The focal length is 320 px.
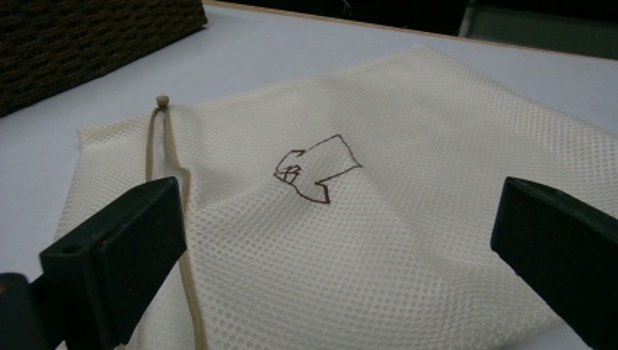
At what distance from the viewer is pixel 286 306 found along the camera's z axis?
0.155m

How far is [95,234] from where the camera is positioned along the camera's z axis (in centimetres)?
6.0

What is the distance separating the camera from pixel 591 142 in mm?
227

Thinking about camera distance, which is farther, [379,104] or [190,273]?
[379,104]

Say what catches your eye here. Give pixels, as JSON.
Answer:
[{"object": "mesh bag", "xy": [407, 263]}]

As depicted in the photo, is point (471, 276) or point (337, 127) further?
point (337, 127)

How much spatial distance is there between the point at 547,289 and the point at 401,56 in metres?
0.321

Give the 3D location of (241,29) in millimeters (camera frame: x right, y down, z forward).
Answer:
(-100, -215, 469)

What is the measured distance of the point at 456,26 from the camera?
154.4cm

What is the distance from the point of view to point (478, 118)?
0.881ft

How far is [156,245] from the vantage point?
0.242 ft

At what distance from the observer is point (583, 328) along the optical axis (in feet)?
0.224

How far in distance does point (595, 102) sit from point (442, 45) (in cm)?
17.3

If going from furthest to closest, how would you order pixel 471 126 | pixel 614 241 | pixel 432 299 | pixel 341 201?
pixel 471 126, pixel 341 201, pixel 432 299, pixel 614 241

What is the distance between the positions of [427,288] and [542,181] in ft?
0.412

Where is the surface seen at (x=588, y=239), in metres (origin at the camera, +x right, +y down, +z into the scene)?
(0.058, 0.014, 0.066)

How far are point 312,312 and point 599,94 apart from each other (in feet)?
1.130

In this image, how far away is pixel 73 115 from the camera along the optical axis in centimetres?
31.0
